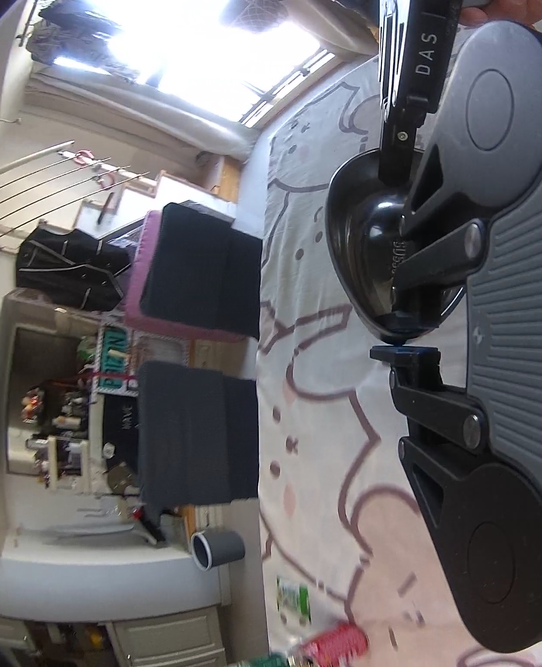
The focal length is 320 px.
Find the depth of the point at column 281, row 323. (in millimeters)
514 mm.
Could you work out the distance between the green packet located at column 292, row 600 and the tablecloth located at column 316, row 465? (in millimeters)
245 mm.
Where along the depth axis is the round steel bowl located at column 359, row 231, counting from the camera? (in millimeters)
169 mm.
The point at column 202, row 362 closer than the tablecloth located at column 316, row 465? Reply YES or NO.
NO.
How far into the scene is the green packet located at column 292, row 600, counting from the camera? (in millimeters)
375 mm.
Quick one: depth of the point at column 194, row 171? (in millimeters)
2806 mm.
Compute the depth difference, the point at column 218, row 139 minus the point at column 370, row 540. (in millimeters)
2091 mm.
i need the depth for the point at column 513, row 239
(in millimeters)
43 mm.
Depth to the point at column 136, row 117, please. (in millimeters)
2111 mm.
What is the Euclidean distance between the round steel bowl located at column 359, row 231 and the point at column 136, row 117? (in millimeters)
2892 mm.
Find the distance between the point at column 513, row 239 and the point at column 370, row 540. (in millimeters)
384 mm.
